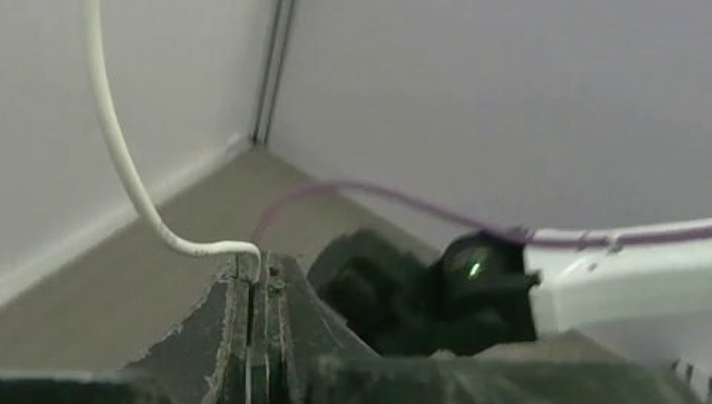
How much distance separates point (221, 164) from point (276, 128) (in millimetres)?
137

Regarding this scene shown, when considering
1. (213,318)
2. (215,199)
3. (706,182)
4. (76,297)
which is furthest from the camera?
(215,199)

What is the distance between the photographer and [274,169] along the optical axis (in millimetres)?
1070

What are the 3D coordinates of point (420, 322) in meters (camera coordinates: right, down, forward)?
(0.047, 0.090, 0.497)

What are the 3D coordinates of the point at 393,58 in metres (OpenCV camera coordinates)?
(0.053, -0.210, 0.953)

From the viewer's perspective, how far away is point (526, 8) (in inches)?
32.66

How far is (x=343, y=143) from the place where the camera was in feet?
3.506

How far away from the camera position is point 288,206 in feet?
3.295

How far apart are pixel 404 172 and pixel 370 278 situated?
0.554m

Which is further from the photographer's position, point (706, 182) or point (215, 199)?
point (215, 199)

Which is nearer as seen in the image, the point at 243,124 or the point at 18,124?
the point at 18,124

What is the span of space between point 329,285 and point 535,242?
0.155 meters

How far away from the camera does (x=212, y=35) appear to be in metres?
0.891

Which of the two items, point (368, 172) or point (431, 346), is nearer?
point (431, 346)

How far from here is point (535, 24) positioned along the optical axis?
2.739 feet

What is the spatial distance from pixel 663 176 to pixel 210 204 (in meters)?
0.610

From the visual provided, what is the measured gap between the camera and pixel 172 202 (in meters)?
0.947

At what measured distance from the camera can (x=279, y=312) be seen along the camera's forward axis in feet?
0.331

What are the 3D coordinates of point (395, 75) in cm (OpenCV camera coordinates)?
(5.6, -18.9, 96.7)

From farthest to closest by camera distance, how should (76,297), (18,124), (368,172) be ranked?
(368,172) > (76,297) > (18,124)

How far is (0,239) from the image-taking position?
0.724 metres

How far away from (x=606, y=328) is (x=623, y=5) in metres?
0.462

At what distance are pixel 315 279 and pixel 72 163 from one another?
42.9cm
